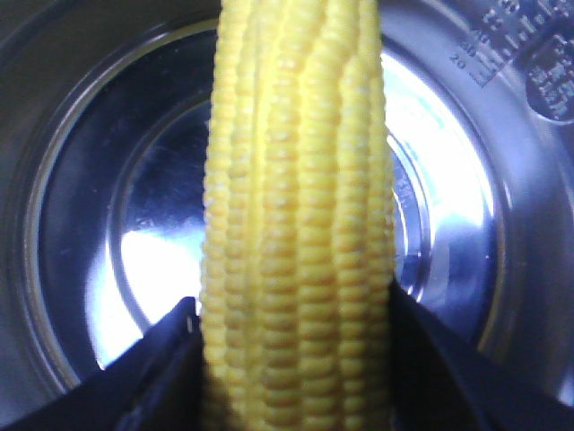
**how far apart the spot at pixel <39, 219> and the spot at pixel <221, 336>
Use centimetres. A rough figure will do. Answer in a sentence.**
They're about 11 centimeters apart.

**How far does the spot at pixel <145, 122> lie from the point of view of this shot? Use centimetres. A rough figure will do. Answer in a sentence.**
It's about 18 centimeters away.

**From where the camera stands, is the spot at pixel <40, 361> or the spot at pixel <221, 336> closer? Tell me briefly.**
Closer: the spot at pixel <221, 336>

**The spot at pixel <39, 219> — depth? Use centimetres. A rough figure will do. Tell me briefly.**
Around 16 centimeters.

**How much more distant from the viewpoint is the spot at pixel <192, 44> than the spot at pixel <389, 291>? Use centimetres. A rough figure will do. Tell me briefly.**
Roughly 7 centimeters.

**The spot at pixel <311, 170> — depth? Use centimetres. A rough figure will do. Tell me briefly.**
Around 9 centimeters.

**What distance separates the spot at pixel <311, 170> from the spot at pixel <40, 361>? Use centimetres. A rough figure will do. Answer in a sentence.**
They're about 13 centimeters apart.

